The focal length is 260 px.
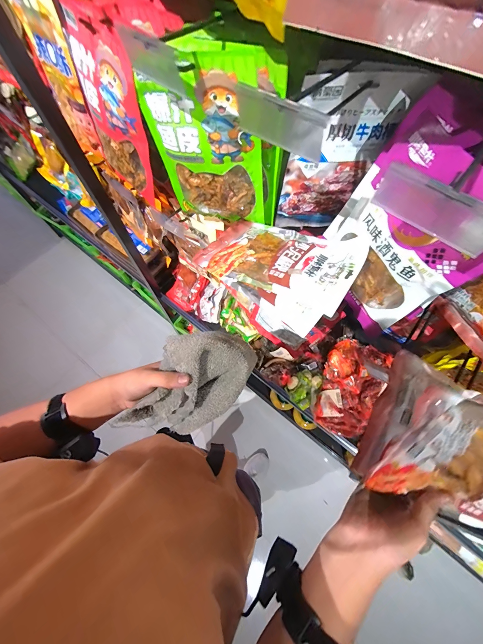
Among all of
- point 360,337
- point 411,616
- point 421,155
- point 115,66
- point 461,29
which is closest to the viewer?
point 461,29

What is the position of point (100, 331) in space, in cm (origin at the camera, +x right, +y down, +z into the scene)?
(-128.5, 8.8, 235.2)

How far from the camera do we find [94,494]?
26.8 cm

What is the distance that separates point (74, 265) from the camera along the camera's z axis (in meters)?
2.23

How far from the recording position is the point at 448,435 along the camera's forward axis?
26.0cm

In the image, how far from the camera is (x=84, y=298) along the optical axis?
2306mm

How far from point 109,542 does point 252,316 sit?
2.013 ft

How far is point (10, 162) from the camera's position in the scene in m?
1.55

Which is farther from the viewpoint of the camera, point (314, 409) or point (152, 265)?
point (152, 265)

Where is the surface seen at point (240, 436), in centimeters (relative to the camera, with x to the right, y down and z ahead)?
(-0.6, 63.5, 142.6)

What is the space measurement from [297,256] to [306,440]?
47.68 inches

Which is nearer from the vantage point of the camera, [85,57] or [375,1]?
[375,1]

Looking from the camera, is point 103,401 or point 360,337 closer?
point 103,401

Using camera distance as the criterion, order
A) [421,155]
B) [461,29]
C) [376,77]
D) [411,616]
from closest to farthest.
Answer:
[461,29], [421,155], [376,77], [411,616]

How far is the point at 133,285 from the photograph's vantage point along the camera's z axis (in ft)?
4.88

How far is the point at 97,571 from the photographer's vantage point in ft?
0.64

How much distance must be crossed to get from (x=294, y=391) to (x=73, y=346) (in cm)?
216.2

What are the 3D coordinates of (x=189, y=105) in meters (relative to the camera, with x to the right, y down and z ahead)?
(-0.076, -0.315, 0.375)

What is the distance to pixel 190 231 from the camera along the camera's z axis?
67.7 cm

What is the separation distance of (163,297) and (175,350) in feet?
2.62

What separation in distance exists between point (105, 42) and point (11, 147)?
5.320 ft

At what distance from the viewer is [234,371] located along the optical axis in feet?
1.26

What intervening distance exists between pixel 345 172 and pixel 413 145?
0.15 meters
